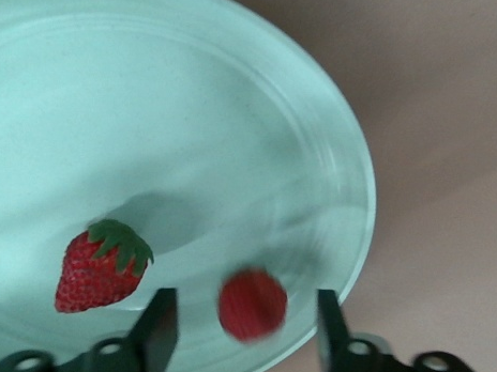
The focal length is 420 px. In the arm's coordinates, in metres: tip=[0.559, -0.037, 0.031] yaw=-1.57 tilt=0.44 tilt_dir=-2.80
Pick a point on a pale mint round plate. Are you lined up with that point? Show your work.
Pale mint round plate: pixel (55, 84)
Spot straight below the gripper: (241, 277)
Offset right in the picture ≈ -0.060 m
Offset up in the picture ≈ 0.086 m
Picture right, in the arm's axes = (cos(yaw), sin(yaw)) = (cos(-1.57), sin(-1.57)) = (0.001, -1.000)
Picture up, in the arm's axes = (-sin(yaw), cos(yaw)) = (1.000, 0.001)
Move = offset right * picture right + offset up * picture up = -0.060 * (0.001, -1.000) + 0.086 * (1.000, 0.001) = (0.086, 0.060) m
New position = tip + move = (0.559, -0.037) + (0.086, 0.060) = (0.645, 0.023) m
Length of the move = sqrt(0.086^2 + 0.060^2) = 0.105 m
Lined up (within 0.02 m)? 0.105 >= 0.02, so no
